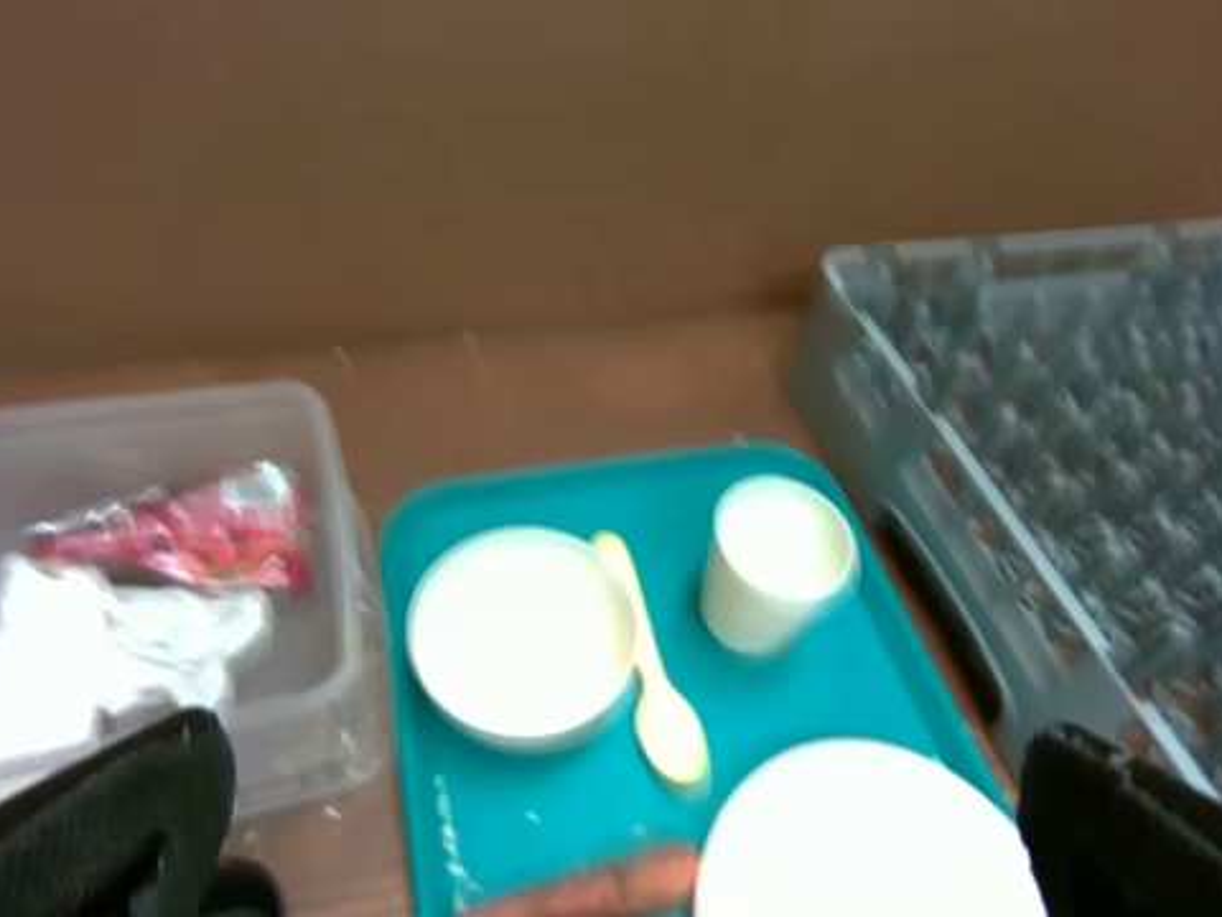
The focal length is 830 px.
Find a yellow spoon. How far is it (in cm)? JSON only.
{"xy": [668, 722], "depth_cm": 44.0}
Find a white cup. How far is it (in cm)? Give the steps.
Pixel: (793, 531)
Endpoints: (767, 652), (797, 481)
Apparent size = sqrt((797 - 767)^2 + (652 - 481)^2) = 174 px
Physical size: about 9.8 cm
Distance from the camera = focal length * physical size / apparent size = 830 * 9.8 / 174 = 46.7 cm
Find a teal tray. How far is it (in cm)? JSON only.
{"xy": [515, 818], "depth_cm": 40.8}
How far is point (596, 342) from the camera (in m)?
0.652
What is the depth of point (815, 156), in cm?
60.3
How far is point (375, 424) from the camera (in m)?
0.565
